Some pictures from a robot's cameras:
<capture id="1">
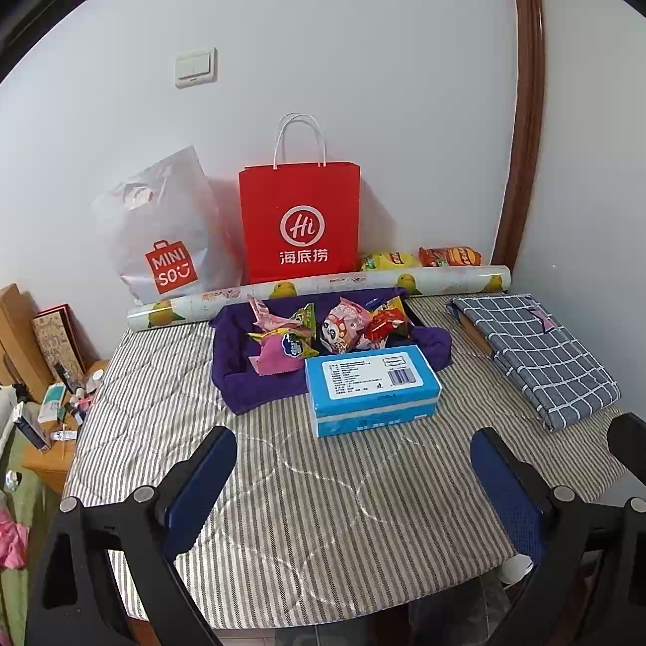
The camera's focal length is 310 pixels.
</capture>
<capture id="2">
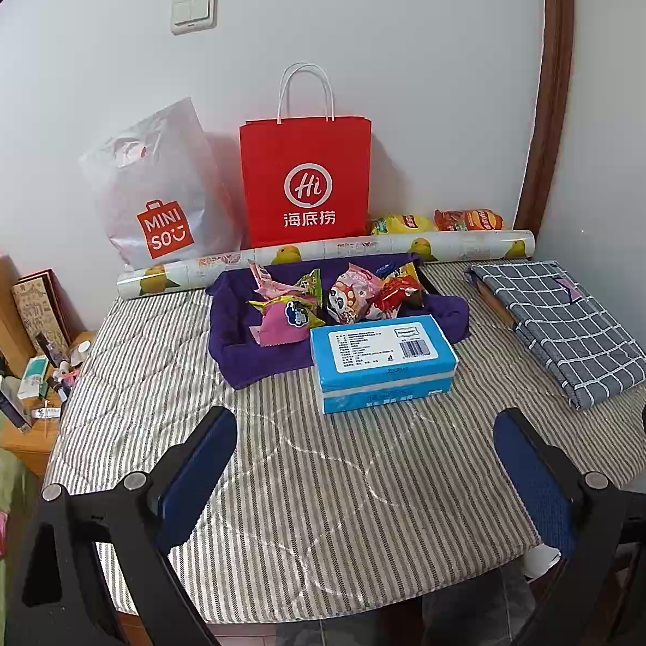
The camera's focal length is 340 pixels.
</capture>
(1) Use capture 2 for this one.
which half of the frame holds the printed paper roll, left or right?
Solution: Left
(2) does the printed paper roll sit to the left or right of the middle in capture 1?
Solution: Right
